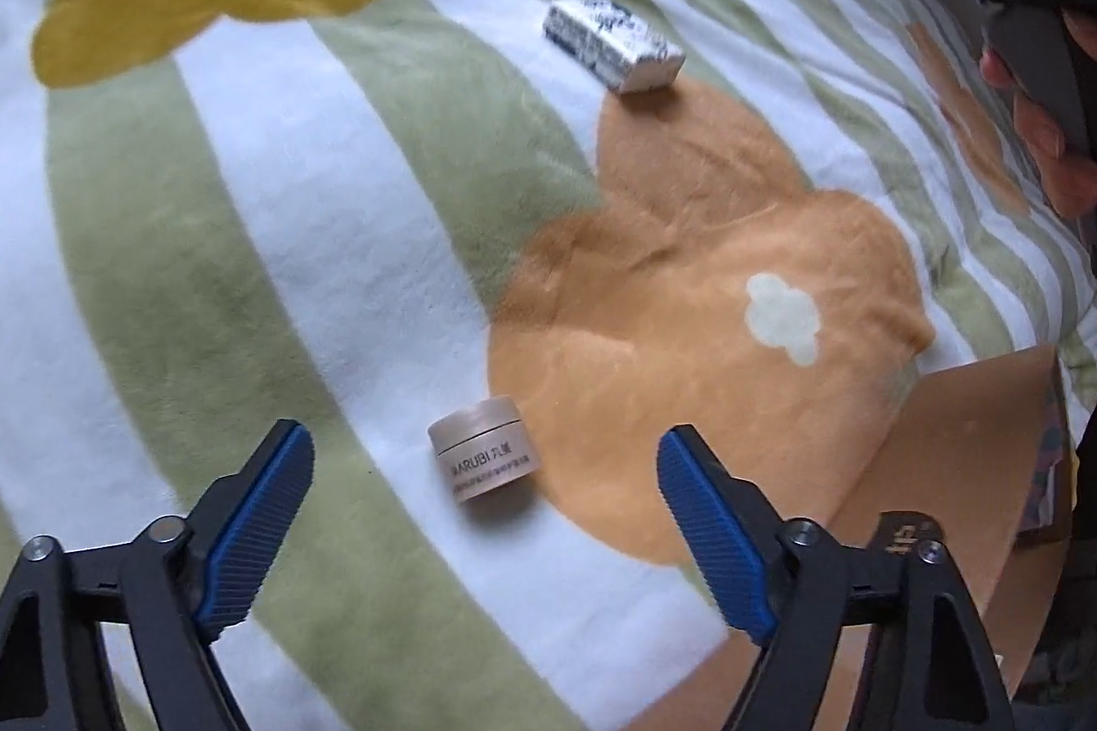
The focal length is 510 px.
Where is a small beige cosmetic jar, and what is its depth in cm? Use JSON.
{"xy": [485, 459], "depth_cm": 15.7}
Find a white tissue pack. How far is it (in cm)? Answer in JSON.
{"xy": [614, 41], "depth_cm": 21.3}
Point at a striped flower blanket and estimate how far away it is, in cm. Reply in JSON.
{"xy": [176, 253], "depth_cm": 14.2}
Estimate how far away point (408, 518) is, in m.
0.156
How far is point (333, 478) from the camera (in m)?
0.152
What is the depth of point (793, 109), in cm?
25.5
